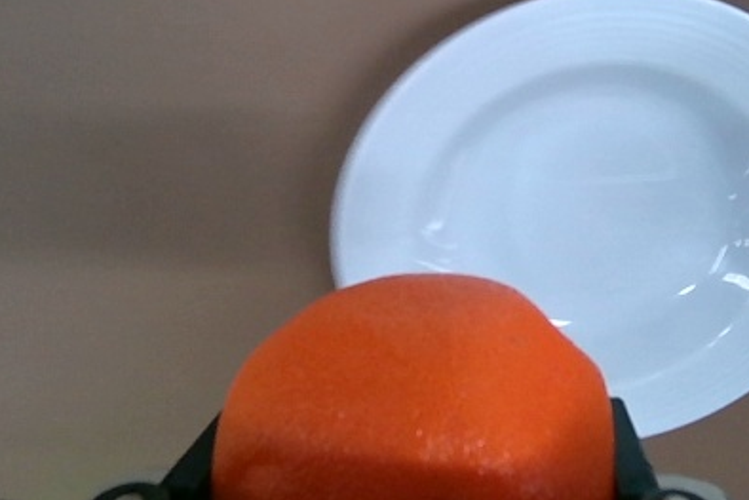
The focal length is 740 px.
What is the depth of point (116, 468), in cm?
39.4
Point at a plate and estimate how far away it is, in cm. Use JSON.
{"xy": [626, 154], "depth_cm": 31.5}
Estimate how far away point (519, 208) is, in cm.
32.2
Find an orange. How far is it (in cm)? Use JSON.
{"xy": [415, 445], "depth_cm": 10.5}
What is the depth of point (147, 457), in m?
0.392
